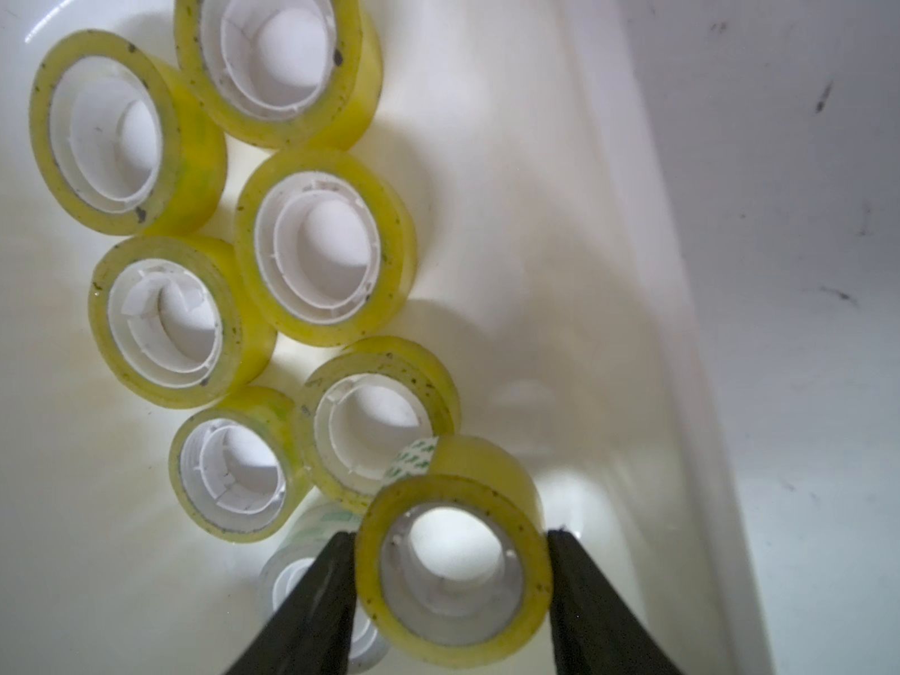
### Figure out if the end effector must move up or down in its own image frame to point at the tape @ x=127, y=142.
up

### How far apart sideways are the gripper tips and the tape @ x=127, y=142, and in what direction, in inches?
3.8 to the left

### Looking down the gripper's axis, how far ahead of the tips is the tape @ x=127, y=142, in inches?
2.5

